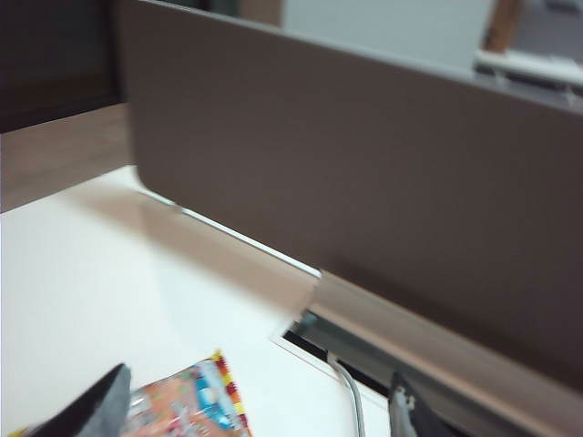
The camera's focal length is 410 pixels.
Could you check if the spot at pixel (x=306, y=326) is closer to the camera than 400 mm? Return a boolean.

False

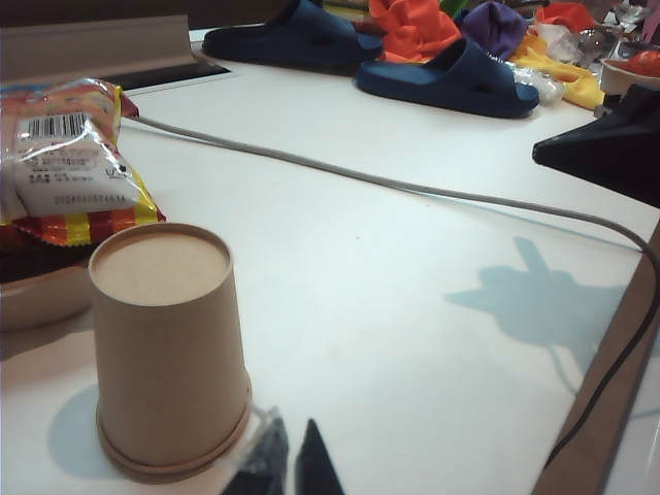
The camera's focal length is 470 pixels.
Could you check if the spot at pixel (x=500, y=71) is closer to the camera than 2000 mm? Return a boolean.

True

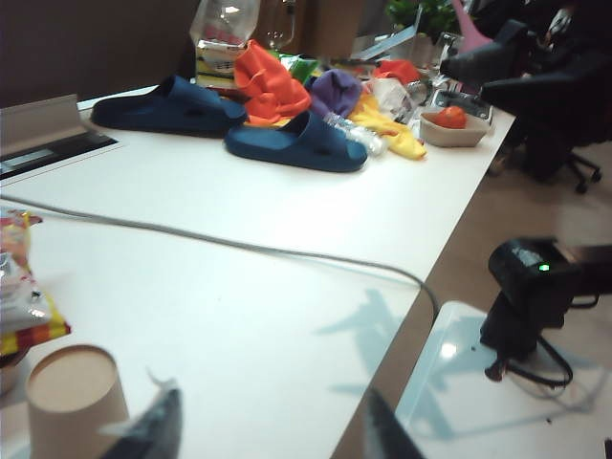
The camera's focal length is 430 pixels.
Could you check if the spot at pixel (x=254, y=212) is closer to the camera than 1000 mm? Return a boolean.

True

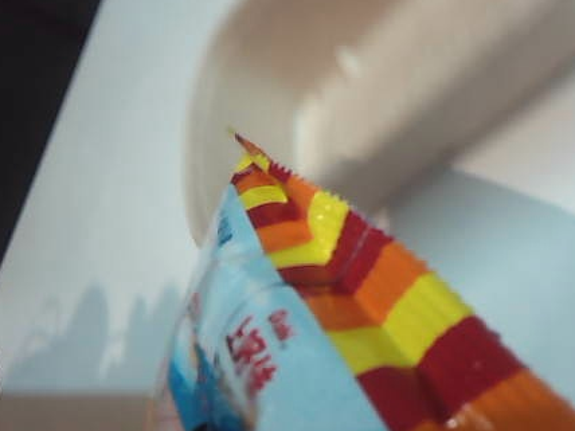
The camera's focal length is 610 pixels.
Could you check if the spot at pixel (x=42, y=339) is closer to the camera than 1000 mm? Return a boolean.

True

